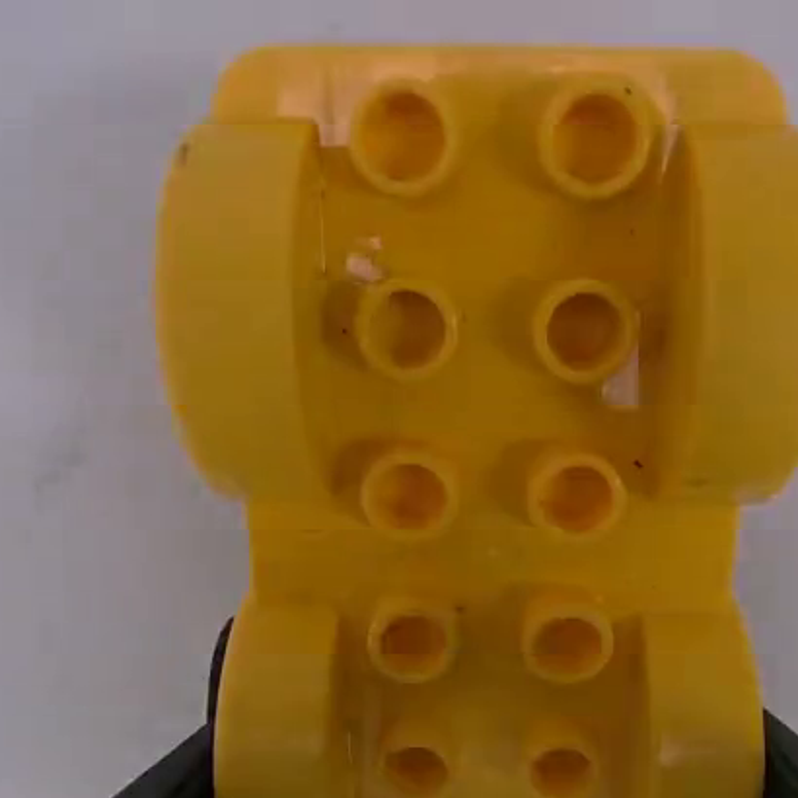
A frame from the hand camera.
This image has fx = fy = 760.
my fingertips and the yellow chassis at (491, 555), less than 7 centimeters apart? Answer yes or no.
Yes.
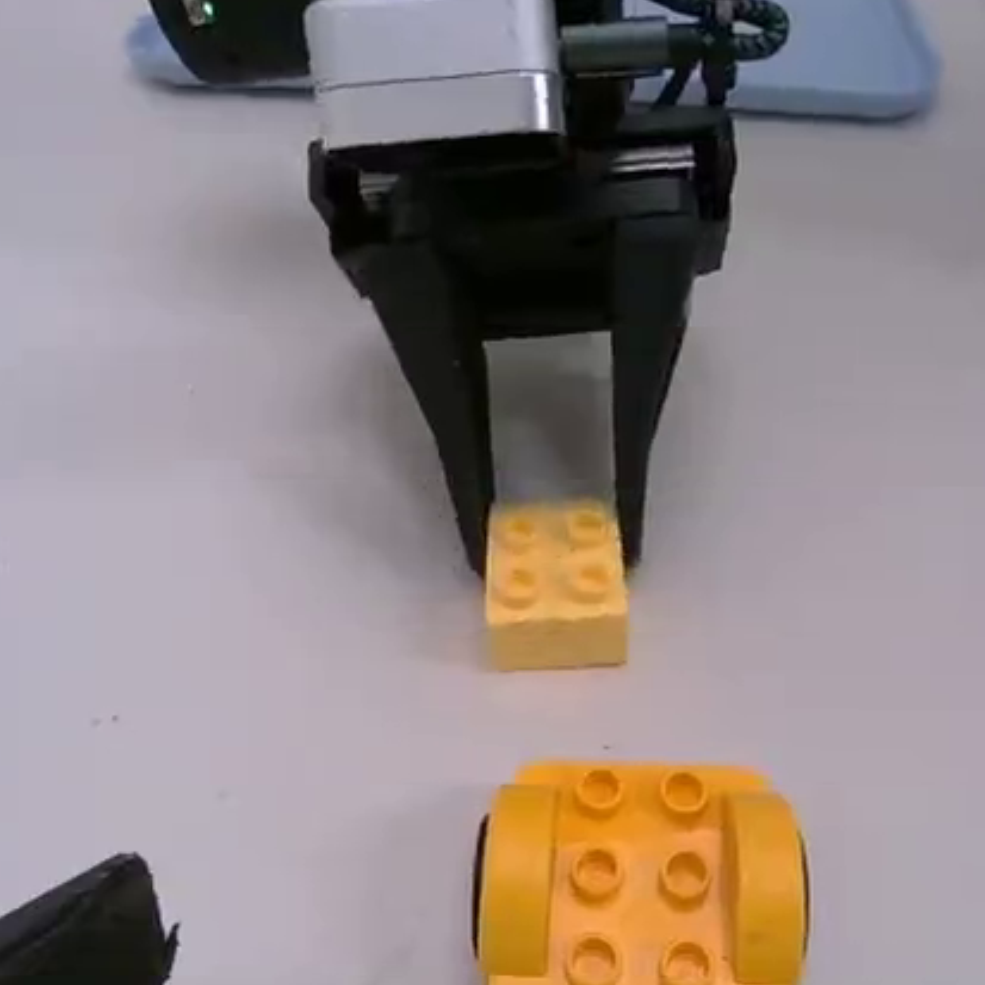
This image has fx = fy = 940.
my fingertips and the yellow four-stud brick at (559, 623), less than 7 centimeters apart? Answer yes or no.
No.
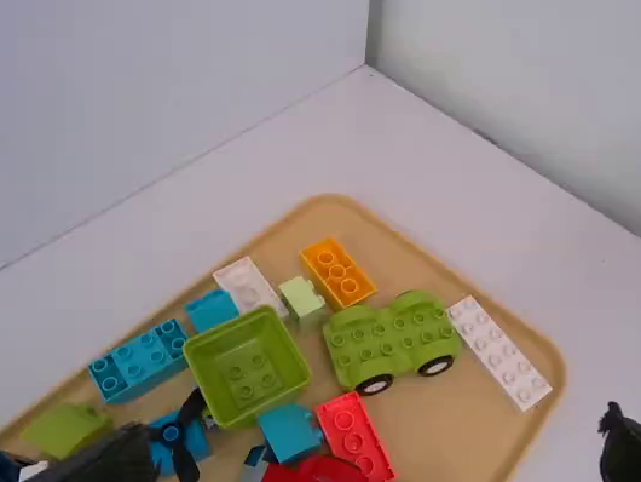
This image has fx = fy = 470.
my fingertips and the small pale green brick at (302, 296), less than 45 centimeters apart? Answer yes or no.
Yes.
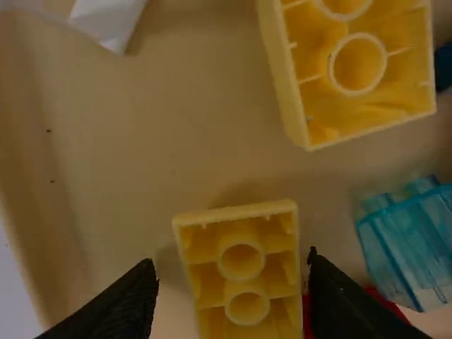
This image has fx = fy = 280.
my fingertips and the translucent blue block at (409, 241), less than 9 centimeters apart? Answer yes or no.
Yes.
